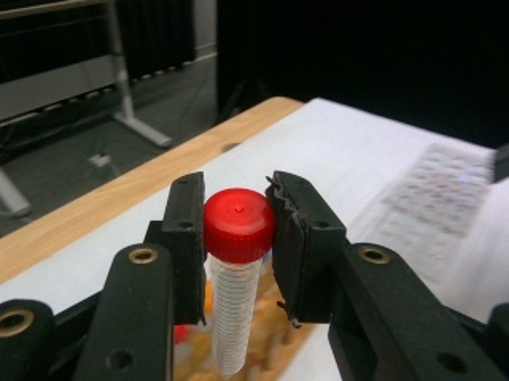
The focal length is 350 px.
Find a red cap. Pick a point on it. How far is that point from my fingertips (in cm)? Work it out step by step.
Where the fingertips would meet: at (234, 213), depth ≈ 11.4 cm
Red cap: at (239, 226), depth ≈ 9.2 cm
Ahead = object depth - fingertip depth = 9.2 - 11.4 = -2.2 cm
Right of the fingertips ≈ -0.1 cm
Down from the fingertips ≈ 0.2 cm
Distance = sqrt(ahead^2 + right^2 + down^2) = sqrt((-2.2)^2 + (-0.1)^2 + 0.2^2) = 2.2 cm
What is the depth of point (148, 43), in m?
2.35
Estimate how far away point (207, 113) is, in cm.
206.0
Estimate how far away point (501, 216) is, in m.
0.43
